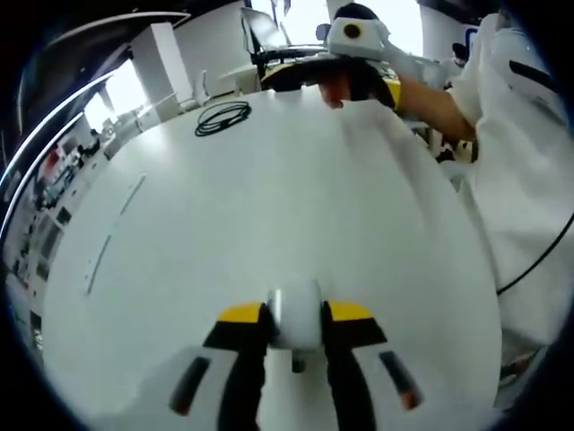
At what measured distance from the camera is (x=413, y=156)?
9.10 inches

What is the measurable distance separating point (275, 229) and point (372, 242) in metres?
0.10

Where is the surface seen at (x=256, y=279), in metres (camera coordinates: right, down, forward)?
(-0.031, 0.058, 0.160)

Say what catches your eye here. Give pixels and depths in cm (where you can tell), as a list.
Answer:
- white table (269, 206): 21.2 cm
- white coat (520, 180)
- small white charger adapter (297, 316): 10.0 cm
- coiled black cable (223, 118)

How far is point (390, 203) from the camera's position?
187mm

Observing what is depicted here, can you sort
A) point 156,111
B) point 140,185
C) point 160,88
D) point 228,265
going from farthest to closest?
point 160,88 > point 156,111 > point 140,185 > point 228,265

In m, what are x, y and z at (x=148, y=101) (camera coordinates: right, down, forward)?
(-3.117, -2.500, 2.669)

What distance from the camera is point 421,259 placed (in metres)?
0.14

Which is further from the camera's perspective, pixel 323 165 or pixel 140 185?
pixel 140 185

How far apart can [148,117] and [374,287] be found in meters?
3.15

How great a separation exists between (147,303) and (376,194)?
293 mm

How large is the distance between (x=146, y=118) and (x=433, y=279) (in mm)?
3151

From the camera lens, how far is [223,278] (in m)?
0.16

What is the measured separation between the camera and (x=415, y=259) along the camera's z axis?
14.4 centimetres

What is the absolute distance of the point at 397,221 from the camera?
172mm

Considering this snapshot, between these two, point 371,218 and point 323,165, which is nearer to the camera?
point 371,218

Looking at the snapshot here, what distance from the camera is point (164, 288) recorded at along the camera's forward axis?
16.2cm

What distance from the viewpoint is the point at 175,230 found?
0.703ft
